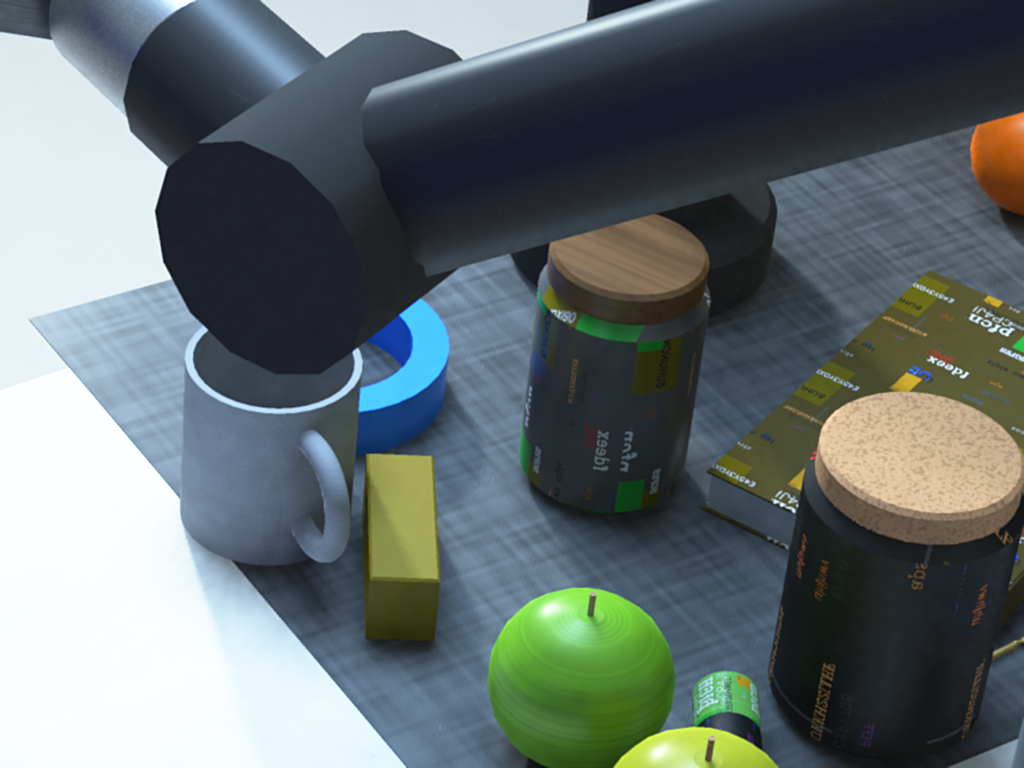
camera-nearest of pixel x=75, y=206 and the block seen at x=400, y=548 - The block seen at x=400, y=548.
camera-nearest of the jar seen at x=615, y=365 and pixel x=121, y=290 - The jar seen at x=615, y=365.
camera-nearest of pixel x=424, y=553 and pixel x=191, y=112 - Pixel x=191, y=112.
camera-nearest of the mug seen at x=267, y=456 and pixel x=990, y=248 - The mug seen at x=267, y=456.
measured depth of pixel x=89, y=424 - 4.5 ft.
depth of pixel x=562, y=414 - 4.4 ft.
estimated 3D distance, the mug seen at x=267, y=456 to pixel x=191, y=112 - 1.3 ft.
